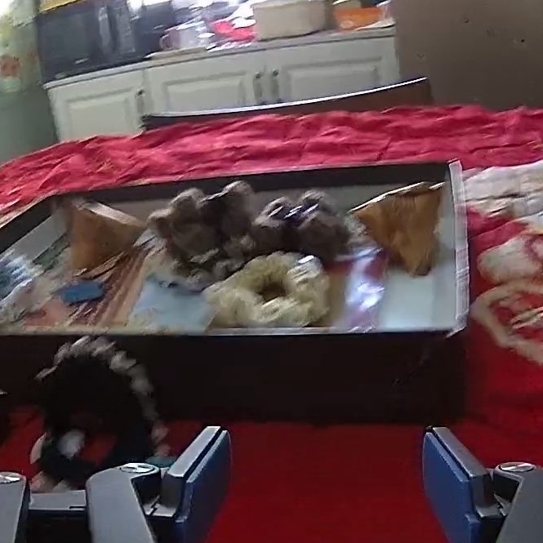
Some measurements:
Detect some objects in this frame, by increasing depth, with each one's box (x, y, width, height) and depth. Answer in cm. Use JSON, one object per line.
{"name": "black hair scrunchie", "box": [34, 337, 132, 151], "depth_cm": 23.4}
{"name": "cream scrunchie", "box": [204, 253, 125, 74], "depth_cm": 32.0}
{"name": "wooden chair", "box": [142, 78, 291, 52], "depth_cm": 81.2}
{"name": "white cabinet", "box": [264, 36, 134, 67], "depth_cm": 183.8}
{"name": "white cabinet", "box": [146, 51, 119, 62], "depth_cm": 192.1}
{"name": "white cabinet", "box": [47, 69, 101, 72], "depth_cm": 203.9}

